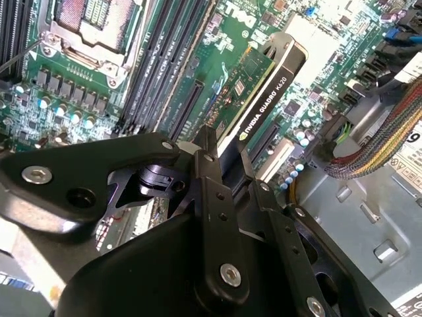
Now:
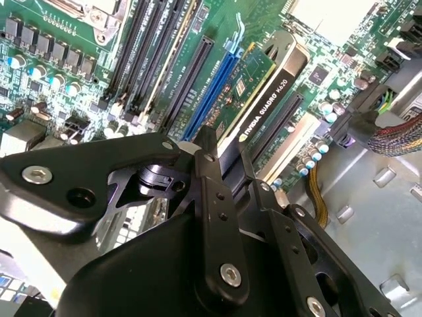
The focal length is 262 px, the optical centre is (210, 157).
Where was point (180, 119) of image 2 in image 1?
hidden
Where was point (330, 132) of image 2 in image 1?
[304, 154]
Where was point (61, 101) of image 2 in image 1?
[79, 131]
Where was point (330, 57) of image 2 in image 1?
[301, 94]
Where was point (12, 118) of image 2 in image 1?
[39, 146]
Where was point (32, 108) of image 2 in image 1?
[56, 138]
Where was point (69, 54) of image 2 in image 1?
[87, 96]
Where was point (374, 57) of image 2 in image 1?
[337, 94]
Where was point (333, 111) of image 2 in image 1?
[305, 137]
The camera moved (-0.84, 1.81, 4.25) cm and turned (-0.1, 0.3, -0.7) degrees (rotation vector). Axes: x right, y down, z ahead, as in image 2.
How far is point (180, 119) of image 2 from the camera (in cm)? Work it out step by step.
In image 1: hidden, so can't triangulate
Depth by eye ~ 21.5 cm
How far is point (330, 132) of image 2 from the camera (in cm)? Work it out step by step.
In image 1: (304, 154)
Lens distortion: small
Corrected for the turn = (304, 154) rotated by (0.1, -0.3, 0.7) degrees = (302, 155)
Parallax in x = 302 - 330 = -28 px
Pixels from centre = 302 - 210 = 92 px
Depth = (focal length * move right - pixels from centre * move ahead) / parallax = (262 * (-0.84) - 92 * 4.25) / (-28) = (-220.08 - 391) / (-28) = -611.08 / (-28) = 21.8 cm
